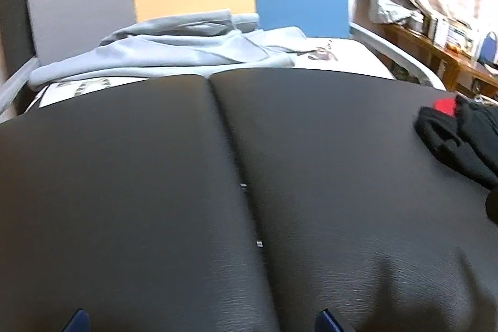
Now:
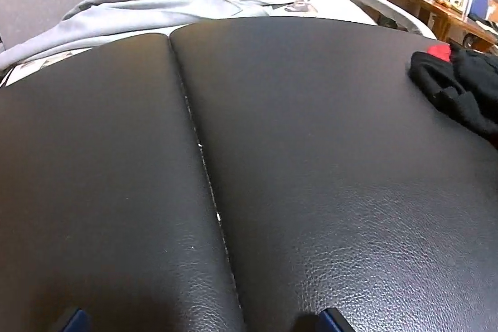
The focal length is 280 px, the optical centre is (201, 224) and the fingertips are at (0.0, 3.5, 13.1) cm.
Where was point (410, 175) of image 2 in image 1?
[413, 216]
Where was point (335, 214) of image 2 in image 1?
[352, 246]
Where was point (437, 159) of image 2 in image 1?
[439, 202]
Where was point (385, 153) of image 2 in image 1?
[392, 197]
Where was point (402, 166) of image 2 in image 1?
[406, 208]
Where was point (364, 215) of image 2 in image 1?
[375, 248]
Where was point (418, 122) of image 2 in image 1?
[422, 170]
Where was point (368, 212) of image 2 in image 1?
[378, 245]
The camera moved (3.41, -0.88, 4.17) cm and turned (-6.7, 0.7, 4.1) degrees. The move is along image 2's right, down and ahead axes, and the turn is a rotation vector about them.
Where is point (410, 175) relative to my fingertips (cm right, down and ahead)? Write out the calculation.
In image 1: (413, 216)
Lens distortion: too large to triangulate
Depth by eye: about 15.5 cm
Right of the camera: about 14.8 cm
Down from the camera: about -3.4 cm
From the fingertips = (right, down, depth) - fingertips = (14.8, -3.4, 15.5) - (0.0, 3.5, 13.1) = (14.8, -6.9, 2.4) cm
Between the fingers? no
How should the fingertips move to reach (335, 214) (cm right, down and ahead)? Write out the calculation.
In image 1: (352, 246)
Lens distortion: too large to triangulate
Depth by eye: about 14.5 cm
Right of the camera: about 7.6 cm
Down from the camera: about -0.5 cm
From the fingertips = (right, down, depth) - fingertips = (7.6, -0.5, 14.5) - (0.0, 3.5, 13.1) = (7.6, -4.0, 1.4) cm
Between the fingers? no
